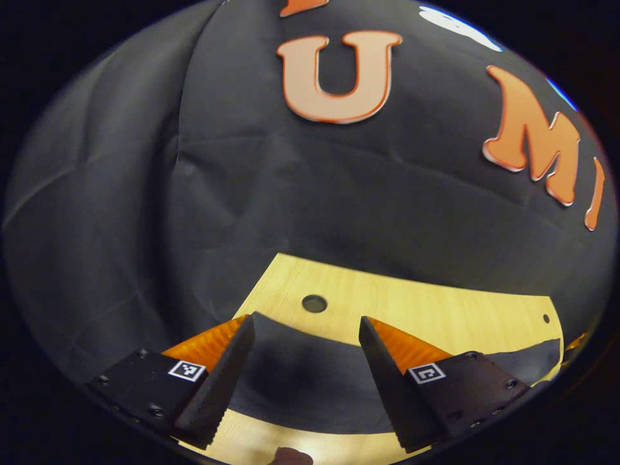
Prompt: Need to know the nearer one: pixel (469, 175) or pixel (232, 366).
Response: pixel (232, 366)

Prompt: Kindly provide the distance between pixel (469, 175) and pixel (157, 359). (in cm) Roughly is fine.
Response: 33 centimetres

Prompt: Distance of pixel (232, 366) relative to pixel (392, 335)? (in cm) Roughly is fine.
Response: 10 centimetres

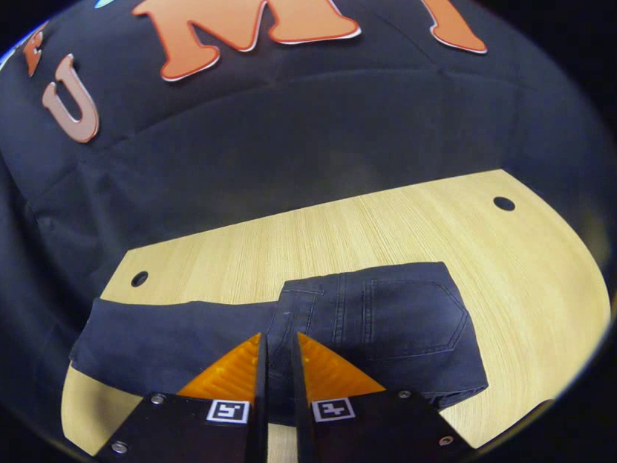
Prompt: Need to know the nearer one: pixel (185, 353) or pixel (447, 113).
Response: pixel (185, 353)

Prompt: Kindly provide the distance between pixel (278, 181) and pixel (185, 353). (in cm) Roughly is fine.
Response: 39 centimetres

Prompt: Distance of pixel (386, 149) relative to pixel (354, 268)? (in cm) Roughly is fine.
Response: 27 centimetres

